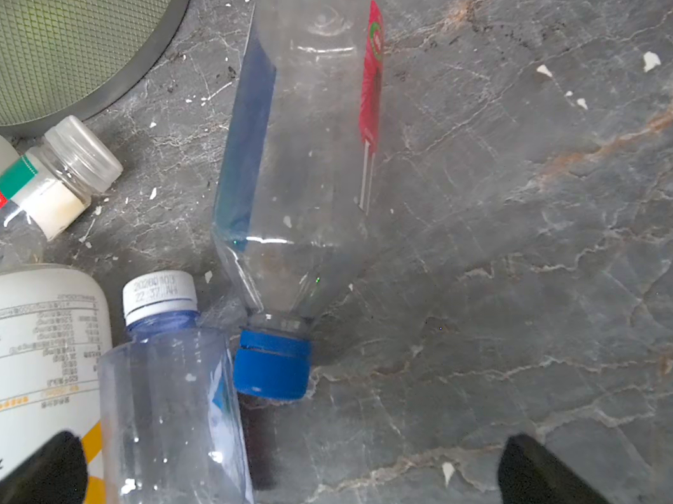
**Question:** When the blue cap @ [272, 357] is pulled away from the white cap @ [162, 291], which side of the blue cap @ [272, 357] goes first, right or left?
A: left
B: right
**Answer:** B: right

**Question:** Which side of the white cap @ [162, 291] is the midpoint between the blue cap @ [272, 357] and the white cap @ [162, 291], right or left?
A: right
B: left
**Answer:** A: right

